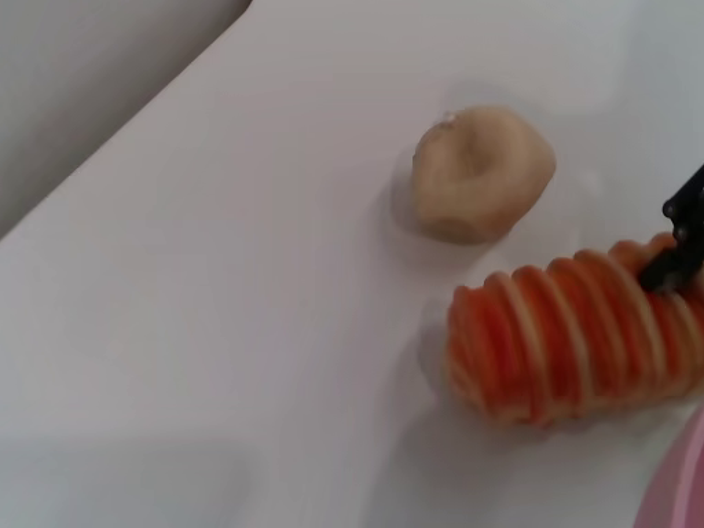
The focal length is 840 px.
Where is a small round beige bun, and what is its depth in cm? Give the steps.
Location: (483, 164)
Edges: (423, 228), (524, 121)
Apparent size = √((524 - 423)² + (228 - 121)²) = 147 px
Real size ≈ 6.1 cm
Depth = focal length × real size / apparent size = 840 × 6.1 / 147 = 34.9 cm
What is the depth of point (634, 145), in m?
0.41
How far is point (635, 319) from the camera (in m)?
0.28
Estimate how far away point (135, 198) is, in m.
0.36
